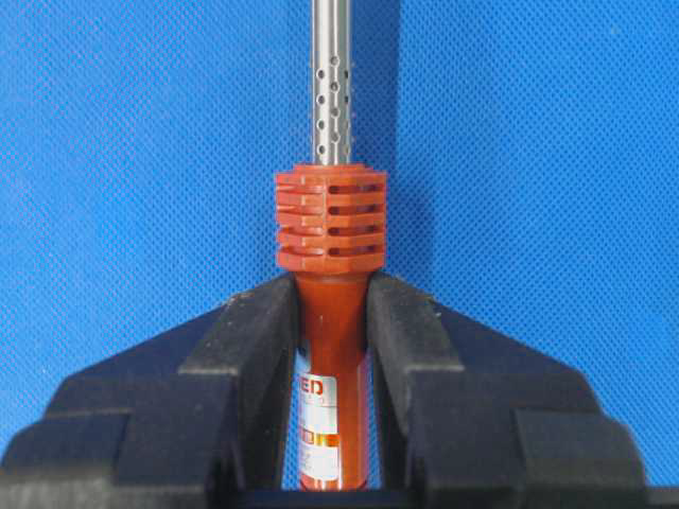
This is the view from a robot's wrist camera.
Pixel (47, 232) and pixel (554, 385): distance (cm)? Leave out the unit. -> 12.1
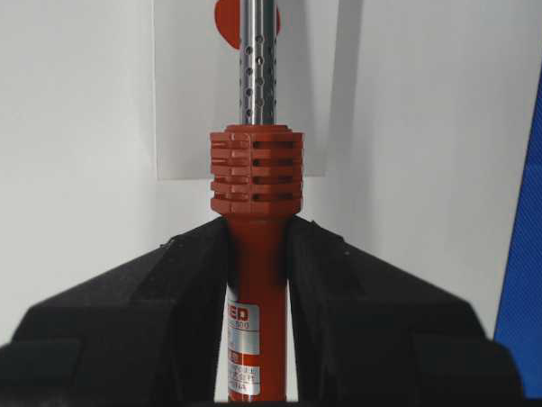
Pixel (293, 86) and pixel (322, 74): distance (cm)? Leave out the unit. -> 1.0
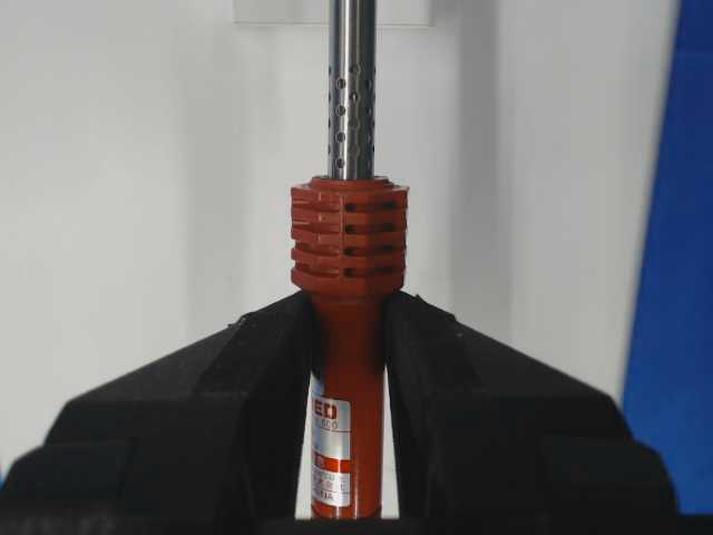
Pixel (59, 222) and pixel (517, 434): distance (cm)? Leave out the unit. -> 17.6
